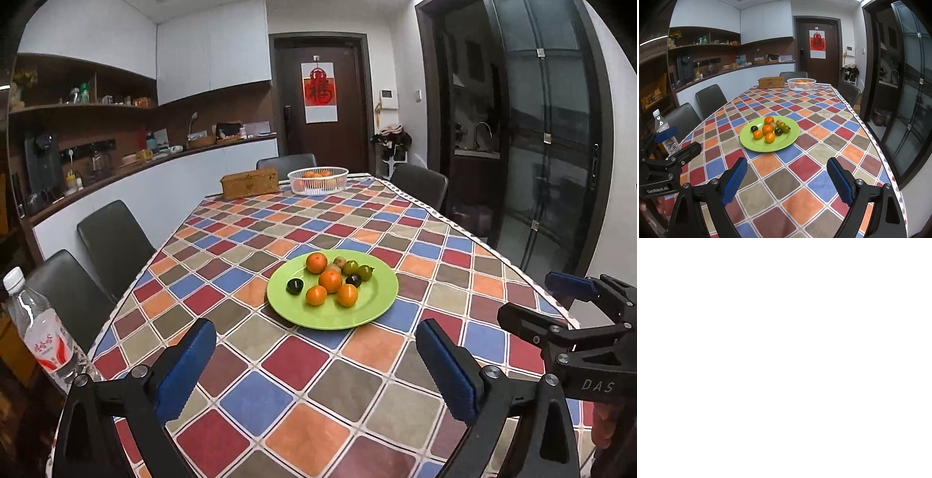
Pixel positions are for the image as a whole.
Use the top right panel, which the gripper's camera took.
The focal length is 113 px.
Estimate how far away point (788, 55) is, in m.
1.911
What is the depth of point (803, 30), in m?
1.732
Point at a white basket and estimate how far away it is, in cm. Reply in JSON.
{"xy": [801, 84], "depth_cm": 87.6}
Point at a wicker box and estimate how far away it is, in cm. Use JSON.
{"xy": [771, 82], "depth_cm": 101.9}
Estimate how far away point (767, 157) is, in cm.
32.0
